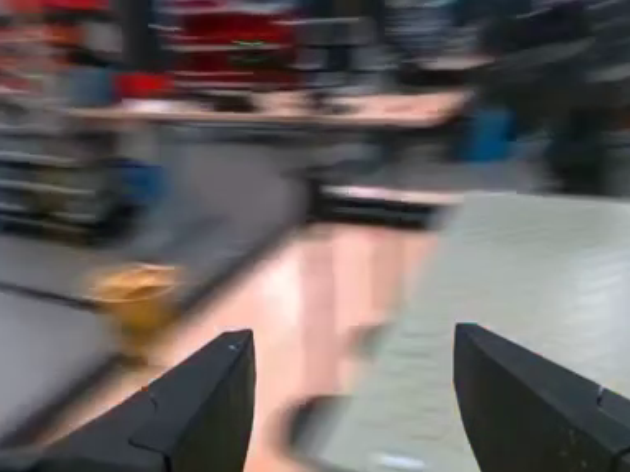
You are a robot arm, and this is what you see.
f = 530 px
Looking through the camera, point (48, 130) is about 2687 millimeters away.
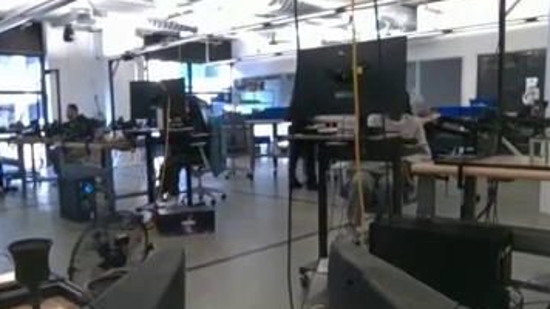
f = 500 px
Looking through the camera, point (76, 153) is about 5091 millimeters away.
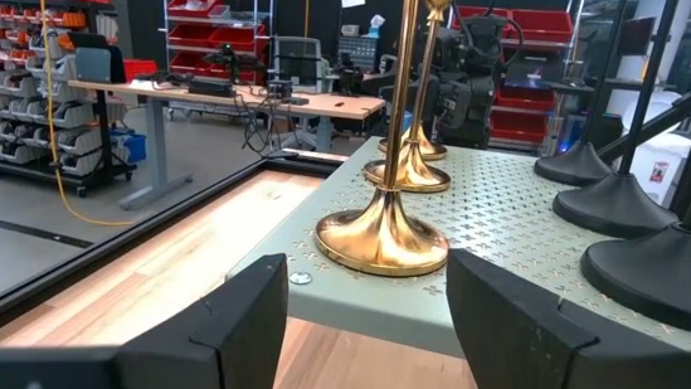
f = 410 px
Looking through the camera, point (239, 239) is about 526 millimeters away.
